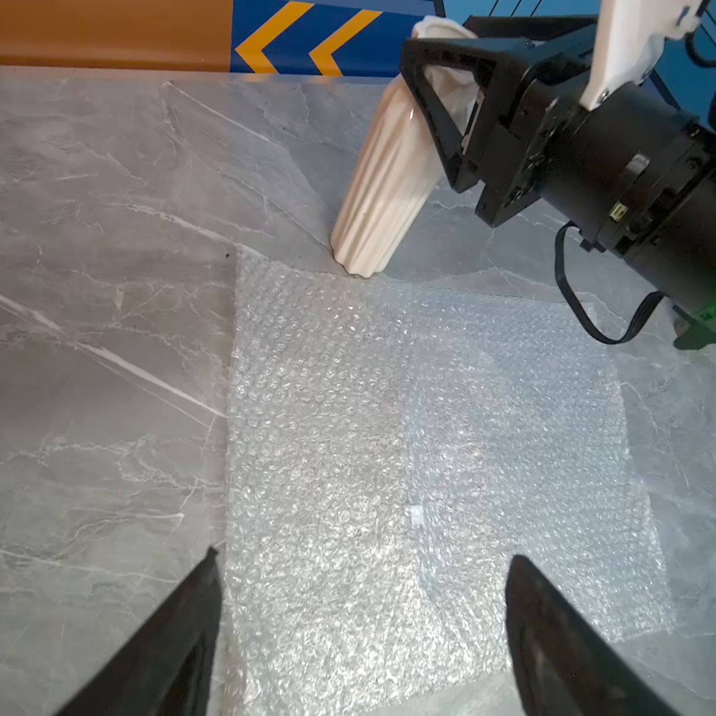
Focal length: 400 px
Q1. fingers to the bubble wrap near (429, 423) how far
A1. Approximately 257 millimetres

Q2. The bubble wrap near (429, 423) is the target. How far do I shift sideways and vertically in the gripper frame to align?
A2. 52 millimetres right / 120 millimetres down

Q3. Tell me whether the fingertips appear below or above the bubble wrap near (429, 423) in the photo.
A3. Below

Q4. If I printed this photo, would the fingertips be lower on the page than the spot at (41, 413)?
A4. Yes

